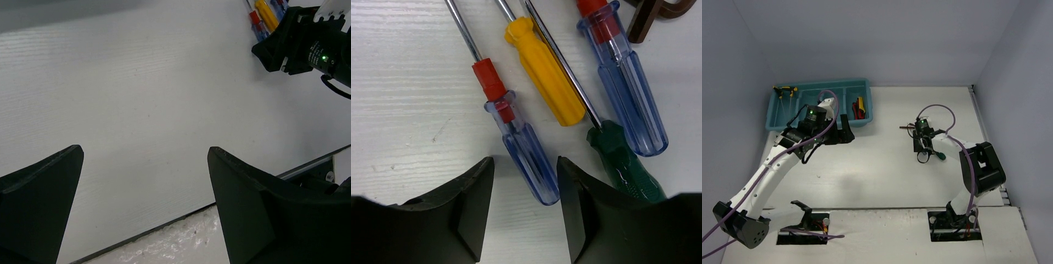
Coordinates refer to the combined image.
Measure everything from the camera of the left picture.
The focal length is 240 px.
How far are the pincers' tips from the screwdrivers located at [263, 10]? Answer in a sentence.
Distance is 418 mm.
